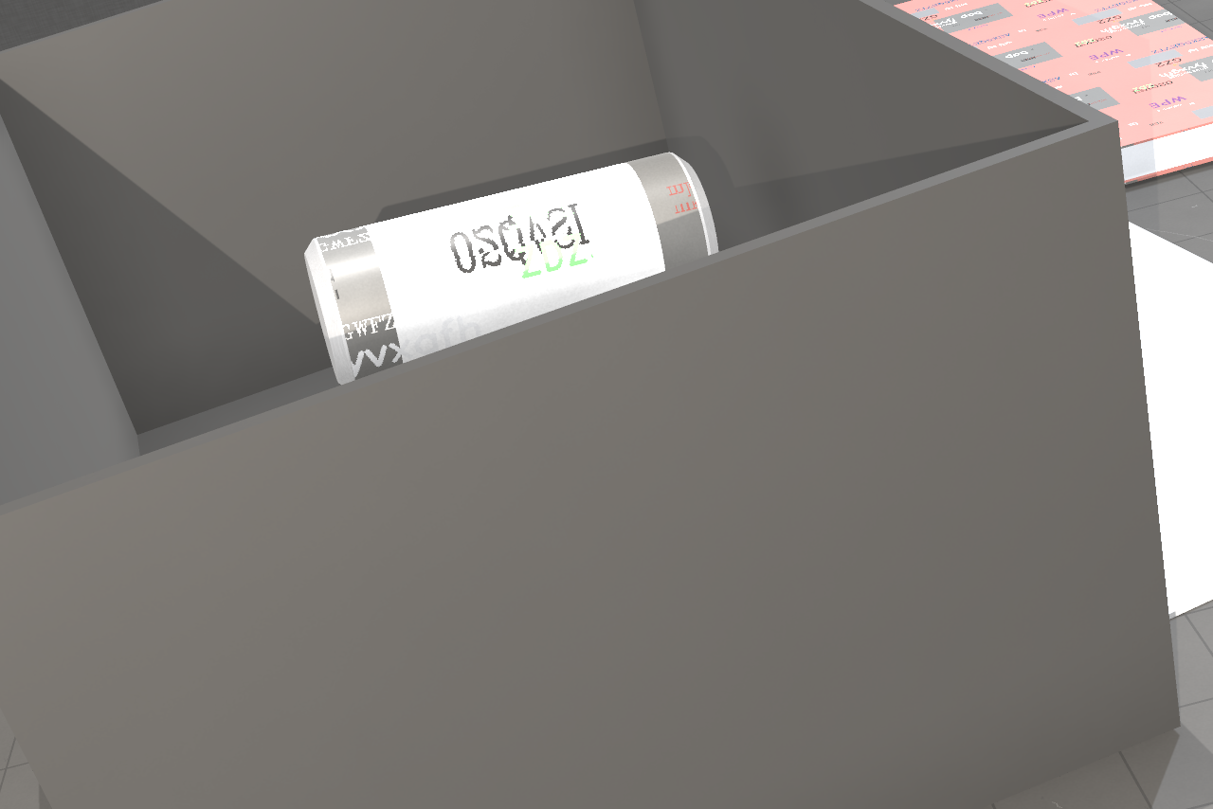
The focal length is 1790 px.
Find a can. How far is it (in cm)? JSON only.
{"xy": [501, 260], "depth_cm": 58.5}
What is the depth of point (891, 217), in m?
0.375
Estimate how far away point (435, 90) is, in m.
0.724
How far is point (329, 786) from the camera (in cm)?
39.4
